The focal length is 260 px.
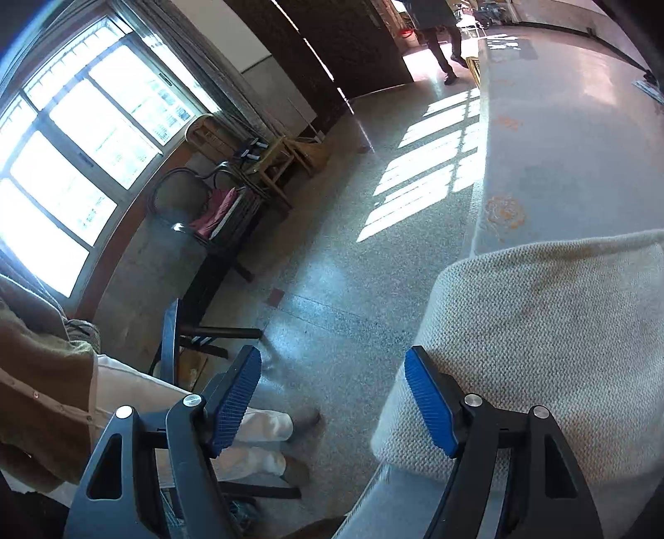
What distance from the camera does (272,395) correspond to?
3.509 feet

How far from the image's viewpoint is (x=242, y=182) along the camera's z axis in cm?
154.5

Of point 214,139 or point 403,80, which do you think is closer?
point 214,139

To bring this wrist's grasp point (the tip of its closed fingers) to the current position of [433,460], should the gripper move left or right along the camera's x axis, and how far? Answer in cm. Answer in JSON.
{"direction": "right", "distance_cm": 4.2}

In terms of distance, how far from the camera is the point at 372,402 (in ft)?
2.75

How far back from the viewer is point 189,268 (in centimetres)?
175.4

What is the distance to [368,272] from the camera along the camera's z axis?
115.0 cm

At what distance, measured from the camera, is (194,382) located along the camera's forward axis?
4.681 feet

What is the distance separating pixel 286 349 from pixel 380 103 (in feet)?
8.09

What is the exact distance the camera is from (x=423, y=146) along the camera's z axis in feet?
4.65

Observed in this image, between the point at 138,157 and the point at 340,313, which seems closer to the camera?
the point at 340,313

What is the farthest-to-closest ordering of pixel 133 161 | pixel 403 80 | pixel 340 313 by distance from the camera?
pixel 403 80, pixel 133 161, pixel 340 313

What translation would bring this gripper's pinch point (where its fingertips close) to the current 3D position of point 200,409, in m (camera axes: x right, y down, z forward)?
(-0.043, 0.008, -0.062)

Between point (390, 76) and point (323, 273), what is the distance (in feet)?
8.47

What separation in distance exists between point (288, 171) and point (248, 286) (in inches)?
41.04

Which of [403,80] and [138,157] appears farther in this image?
[403,80]

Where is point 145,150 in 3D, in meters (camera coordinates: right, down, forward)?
(-1.434, -1.007, 1.374)

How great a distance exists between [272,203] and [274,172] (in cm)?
25.8

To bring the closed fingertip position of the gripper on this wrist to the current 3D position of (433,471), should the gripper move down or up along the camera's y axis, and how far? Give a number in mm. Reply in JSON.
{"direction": "down", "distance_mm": 43}

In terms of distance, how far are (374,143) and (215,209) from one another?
4.144 ft

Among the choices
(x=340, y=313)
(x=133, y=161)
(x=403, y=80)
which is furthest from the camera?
(x=403, y=80)

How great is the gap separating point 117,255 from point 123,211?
33.4cm

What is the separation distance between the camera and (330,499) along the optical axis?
69.1 centimetres

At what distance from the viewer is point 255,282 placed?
61.66 inches

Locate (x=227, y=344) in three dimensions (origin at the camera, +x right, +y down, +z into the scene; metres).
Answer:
(-0.639, 0.385, 1.437)

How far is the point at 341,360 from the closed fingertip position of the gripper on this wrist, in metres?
0.91

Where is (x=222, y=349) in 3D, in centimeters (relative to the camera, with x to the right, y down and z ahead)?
(-65.8, 41.1, 139.8)
